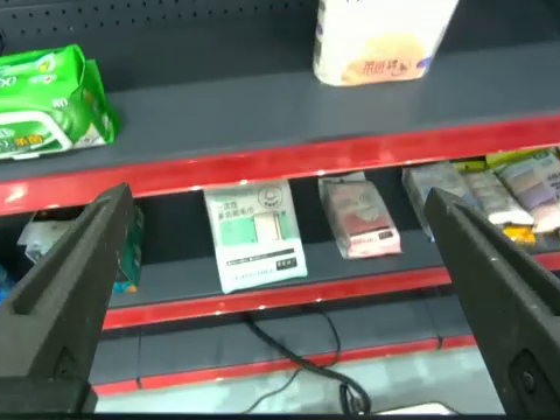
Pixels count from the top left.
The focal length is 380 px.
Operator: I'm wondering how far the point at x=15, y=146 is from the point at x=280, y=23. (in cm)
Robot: Roughly 43 cm
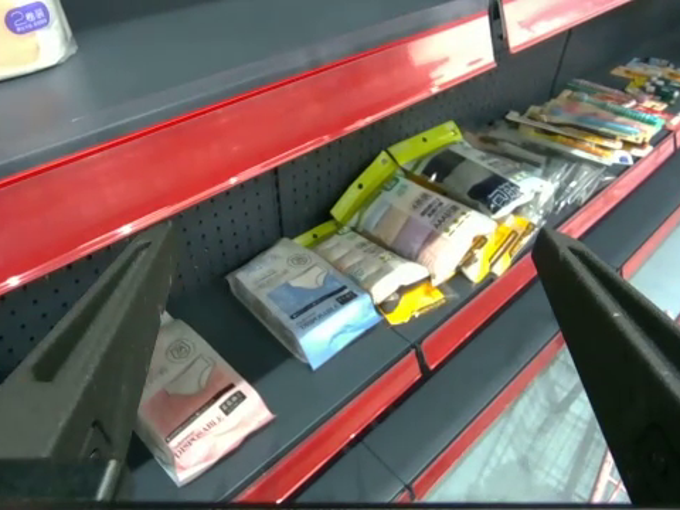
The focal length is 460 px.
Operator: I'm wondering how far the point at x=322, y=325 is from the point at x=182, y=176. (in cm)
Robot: Roughly 40 cm
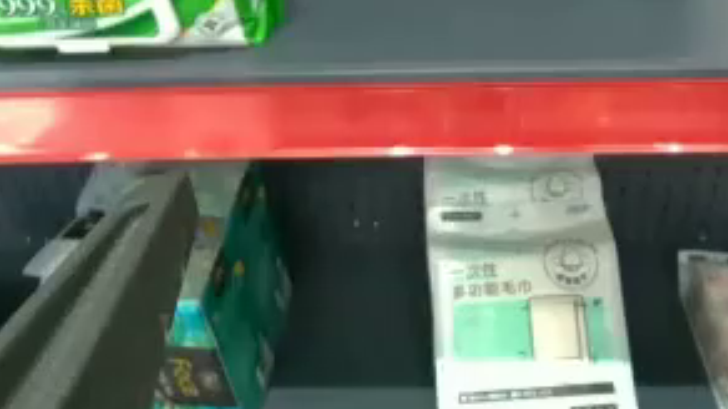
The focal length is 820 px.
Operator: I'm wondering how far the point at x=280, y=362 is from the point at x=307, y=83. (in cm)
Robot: Roughly 45 cm
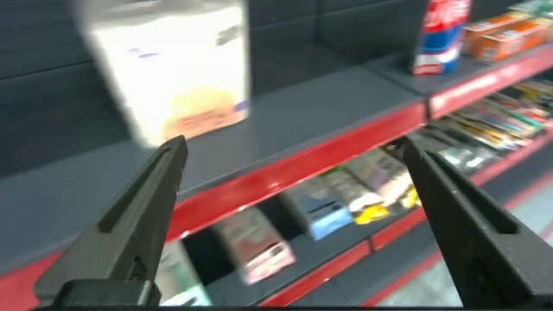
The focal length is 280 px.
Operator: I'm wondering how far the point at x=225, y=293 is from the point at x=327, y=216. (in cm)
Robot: Roughly 31 cm
